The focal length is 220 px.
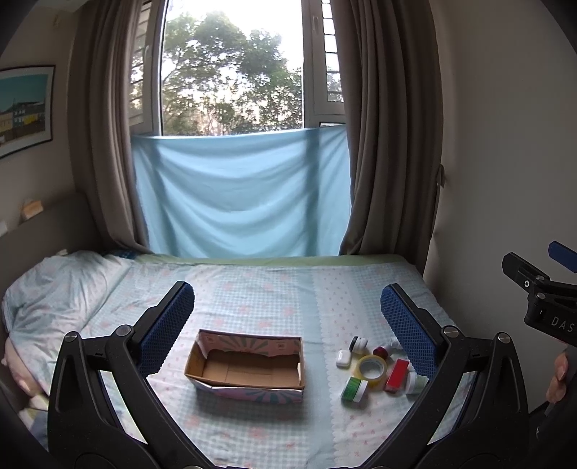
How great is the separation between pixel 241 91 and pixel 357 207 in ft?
2.772

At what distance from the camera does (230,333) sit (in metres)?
0.572

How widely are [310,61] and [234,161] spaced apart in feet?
2.199

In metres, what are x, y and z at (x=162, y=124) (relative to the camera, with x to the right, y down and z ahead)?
(-0.741, -0.566, 1.070)

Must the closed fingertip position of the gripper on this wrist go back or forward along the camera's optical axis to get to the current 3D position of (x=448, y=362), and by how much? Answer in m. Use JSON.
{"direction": "back", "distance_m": 0.081}

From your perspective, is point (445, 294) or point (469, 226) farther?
point (445, 294)

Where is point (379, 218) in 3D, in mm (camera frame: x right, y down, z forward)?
(436, -13, 1002)

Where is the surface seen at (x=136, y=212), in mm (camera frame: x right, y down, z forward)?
(-909, -48, 1104)

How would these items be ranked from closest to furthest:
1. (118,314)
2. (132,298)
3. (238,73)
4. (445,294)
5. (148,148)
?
(118,314)
(132,298)
(445,294)
(238,73)
(148,148)

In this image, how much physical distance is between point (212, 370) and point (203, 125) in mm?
1146

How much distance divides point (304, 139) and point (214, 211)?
25.09 inches

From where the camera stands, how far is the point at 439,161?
85.2cm

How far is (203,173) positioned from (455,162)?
1.285 metres

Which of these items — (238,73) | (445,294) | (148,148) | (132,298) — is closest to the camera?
(132,298)

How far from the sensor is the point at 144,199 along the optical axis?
1.204 metres

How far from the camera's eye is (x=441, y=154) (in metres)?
0.851

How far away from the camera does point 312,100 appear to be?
1008mm

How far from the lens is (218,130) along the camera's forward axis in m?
1.095

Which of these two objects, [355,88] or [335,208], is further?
[335,208]

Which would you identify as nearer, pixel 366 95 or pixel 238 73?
pixel 366 95

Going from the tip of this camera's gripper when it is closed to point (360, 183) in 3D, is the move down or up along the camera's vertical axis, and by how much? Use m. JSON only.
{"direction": "up", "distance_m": 0.199}

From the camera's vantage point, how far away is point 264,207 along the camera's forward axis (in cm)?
122.1

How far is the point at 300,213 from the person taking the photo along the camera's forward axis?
1.235 metres

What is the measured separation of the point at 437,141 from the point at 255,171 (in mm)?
933

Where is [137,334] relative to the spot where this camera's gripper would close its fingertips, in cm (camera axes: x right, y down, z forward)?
(-6.0, 1.1, -6.6)

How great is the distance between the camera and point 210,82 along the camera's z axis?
0.989 m

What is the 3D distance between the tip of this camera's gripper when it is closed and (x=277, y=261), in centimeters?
95.1
